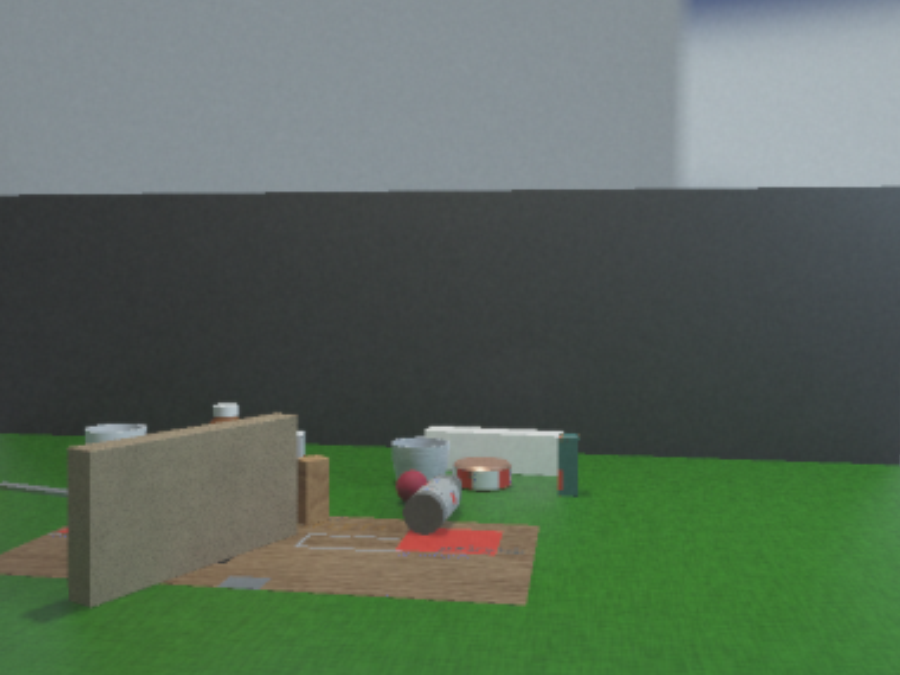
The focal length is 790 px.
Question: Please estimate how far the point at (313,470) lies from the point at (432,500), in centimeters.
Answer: Approximately 15.1 cm.

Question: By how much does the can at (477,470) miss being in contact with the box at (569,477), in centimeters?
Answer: Approximately 6.8 cm.

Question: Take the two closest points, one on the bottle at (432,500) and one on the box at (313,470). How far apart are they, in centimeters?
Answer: Approximately 10.1 cm.

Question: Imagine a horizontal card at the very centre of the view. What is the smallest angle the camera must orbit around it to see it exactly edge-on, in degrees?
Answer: Approximately 3°.

